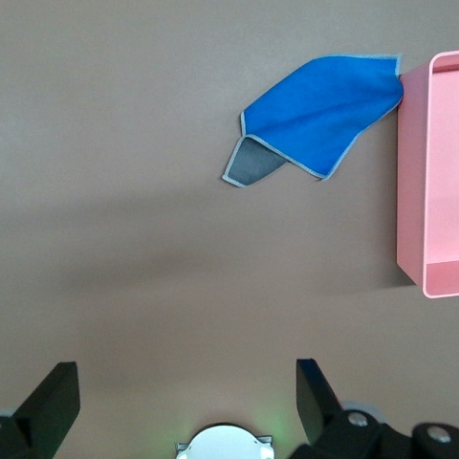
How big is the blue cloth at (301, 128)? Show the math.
Real span ≈ 26.4 cm
Edge pixels: (244, 186), (375, 55)
Span in the image = √((375 − 244)² + (186 − 55)²) = 185 px
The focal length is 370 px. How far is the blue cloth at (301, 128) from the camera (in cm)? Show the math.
Depth = focal length × real span / span in the image = 370 × 26.4 / 185 = 52.8 cm
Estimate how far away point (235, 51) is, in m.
0.528
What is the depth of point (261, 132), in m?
0.547
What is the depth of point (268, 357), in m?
0.659
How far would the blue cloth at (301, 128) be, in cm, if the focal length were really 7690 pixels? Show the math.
Depth = focal length × real span / span in the image = 7690 × 26.4 / 185 = 1097.4 cm
